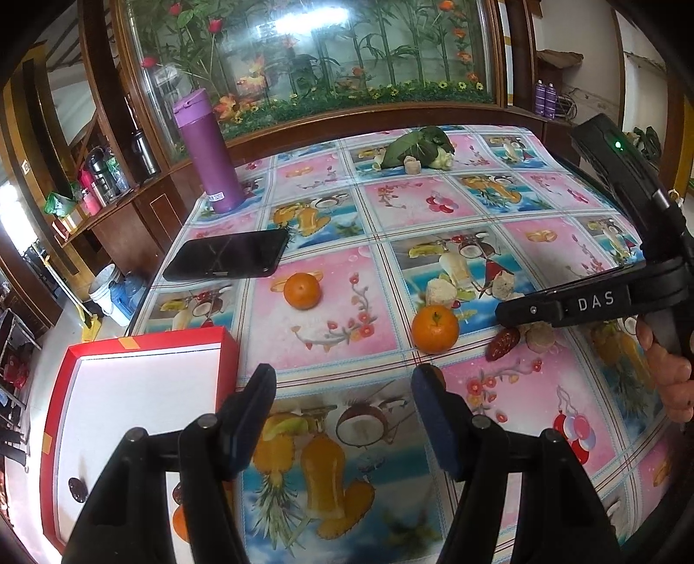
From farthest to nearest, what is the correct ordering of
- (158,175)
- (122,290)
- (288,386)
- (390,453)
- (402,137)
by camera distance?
(122,290), (158,175), (402,137), (288,386), (390,453)

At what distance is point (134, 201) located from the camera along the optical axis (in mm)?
973

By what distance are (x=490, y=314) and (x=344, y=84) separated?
4.187 ft

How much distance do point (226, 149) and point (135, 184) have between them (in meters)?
1.21

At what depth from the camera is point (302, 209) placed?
1.179 feet

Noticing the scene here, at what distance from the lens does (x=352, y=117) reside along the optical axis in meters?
1.00

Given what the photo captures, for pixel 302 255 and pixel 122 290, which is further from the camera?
pixel 122 290

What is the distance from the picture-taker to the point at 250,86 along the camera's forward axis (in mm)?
865

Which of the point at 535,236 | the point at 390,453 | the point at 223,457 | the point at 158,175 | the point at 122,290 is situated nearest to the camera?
the point at 223,457

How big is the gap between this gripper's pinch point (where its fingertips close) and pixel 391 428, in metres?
0.06

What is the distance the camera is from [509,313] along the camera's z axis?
0.531ft

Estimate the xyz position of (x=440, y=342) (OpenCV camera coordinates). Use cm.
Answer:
(6.5, 2.9, 16.9)

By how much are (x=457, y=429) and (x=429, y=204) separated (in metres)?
0.30

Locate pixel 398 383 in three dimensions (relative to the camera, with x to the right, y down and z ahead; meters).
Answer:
(0.038, 0.059, 0.176)

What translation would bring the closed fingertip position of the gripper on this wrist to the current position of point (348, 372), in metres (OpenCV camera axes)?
(0.004, 0.019, 0.058)

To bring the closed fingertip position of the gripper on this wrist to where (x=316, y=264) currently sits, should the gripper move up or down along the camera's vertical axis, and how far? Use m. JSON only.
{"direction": "up", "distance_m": 0.070}

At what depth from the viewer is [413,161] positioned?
1.249ft

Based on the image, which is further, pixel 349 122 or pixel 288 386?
pixel 349 122

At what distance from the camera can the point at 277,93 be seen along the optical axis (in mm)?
950

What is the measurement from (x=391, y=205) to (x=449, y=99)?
1196mm

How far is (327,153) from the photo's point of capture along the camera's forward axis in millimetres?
467

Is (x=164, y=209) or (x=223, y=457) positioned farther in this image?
(x=164, y=209)

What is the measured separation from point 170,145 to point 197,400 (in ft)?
4.71

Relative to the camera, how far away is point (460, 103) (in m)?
0.97

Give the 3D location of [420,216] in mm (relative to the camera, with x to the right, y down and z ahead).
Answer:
(93, -100, 302)

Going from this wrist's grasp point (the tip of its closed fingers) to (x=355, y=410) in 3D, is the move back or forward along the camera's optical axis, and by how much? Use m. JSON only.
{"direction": "forward", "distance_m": 0.038}

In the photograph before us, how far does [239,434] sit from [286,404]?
0.11 m
